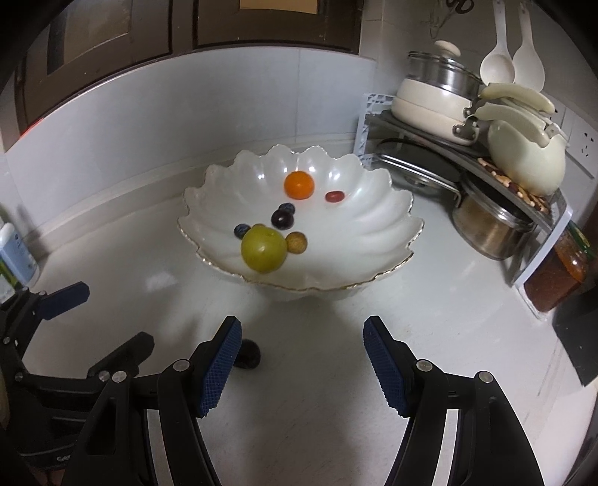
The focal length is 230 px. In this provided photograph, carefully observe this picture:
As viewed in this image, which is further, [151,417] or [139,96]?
[139,96]

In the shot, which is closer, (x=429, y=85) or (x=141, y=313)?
(x=141, y=313)

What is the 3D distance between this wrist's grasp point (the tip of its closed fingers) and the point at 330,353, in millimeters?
90

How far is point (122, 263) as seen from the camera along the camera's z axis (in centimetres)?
25.2

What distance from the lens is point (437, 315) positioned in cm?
22.7

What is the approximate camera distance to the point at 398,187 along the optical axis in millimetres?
417

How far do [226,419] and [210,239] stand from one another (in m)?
0.19

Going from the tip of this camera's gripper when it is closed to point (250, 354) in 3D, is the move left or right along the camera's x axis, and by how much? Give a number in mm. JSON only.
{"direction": "left", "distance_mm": 44}

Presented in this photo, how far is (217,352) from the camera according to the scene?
0.273ft

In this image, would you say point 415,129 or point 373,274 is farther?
point 415,129

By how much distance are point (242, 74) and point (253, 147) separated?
0.14m

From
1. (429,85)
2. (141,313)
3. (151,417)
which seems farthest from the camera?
(429,85)

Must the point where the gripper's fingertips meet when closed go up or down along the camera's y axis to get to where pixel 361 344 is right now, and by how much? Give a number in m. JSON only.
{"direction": "down", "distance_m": 0.047}

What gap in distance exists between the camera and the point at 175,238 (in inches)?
11.39

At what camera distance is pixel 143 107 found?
0.23 m

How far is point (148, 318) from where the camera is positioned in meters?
0.20

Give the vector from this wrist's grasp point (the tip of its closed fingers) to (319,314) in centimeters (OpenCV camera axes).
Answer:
(1.6, 2.2, 9.7)

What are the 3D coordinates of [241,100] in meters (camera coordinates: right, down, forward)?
(-0.103, -0.262, 0.312)

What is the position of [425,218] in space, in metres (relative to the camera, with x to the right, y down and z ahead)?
(0.210, -0.065, 0.352)

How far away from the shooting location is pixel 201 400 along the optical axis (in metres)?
0.06

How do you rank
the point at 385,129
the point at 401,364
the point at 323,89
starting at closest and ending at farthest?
the point at 401,364, the point at 323,89, the point at 385,129

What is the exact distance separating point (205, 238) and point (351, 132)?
40.3cm

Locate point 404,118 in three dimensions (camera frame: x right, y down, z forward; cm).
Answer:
(17.2, -23.3, 30.9)

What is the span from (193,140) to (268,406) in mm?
393

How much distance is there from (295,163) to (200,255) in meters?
0.24

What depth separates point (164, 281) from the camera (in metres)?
0.24
